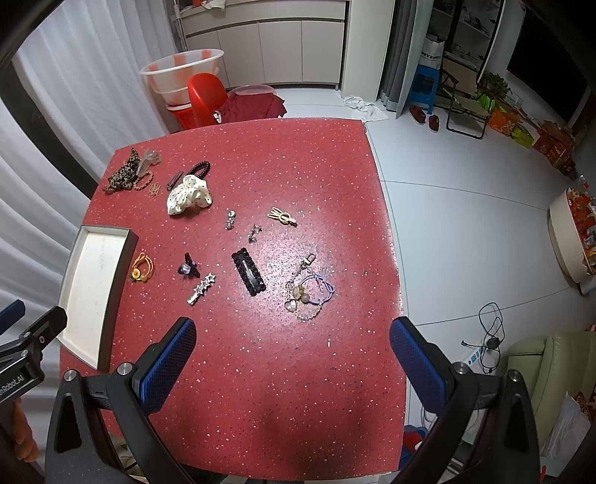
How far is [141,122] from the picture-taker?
0.811 metres

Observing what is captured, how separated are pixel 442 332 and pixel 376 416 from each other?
764mm

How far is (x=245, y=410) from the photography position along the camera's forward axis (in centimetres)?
28.2

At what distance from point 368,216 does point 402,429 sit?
0.378 metres

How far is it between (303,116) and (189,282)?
4.654ft

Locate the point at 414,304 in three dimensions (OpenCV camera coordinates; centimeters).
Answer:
(52.2, 21.4, 86.7)

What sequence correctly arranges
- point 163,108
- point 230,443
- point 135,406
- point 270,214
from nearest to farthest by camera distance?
point 135,406 → point 230,443 → point 270,214 → point 163,108

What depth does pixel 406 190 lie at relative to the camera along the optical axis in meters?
1.084

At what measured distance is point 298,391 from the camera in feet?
0.960

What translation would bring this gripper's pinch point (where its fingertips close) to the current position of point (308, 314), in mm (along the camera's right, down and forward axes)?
(23, 54, 206)

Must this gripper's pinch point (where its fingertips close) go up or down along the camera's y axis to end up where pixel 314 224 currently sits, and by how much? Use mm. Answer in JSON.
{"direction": "up", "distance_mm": 87}

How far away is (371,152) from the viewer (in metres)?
0.454

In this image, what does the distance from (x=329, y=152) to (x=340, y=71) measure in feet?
4.746

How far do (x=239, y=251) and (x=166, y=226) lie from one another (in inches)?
6.72

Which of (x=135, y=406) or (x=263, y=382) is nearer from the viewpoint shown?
(x=135, y=406)

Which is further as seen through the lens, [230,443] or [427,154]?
[427,154]

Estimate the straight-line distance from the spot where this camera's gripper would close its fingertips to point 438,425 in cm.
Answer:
9.7

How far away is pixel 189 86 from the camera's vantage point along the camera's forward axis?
67.6cm

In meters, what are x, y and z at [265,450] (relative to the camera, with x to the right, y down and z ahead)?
(-0.040, 0.302, 0.254)

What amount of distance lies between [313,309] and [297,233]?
0.129 m

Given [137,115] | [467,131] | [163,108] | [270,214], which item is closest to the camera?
[270,214]

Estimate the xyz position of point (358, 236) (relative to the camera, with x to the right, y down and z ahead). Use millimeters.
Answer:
(114, -31, 382)

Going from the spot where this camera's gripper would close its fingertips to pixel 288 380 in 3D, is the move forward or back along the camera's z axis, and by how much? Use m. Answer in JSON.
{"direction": "forward", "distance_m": 0.171}

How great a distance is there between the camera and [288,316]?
33.6 cm

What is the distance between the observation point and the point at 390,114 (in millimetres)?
1345

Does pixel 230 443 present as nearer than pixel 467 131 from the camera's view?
Yes

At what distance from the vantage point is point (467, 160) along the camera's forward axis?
1.187m
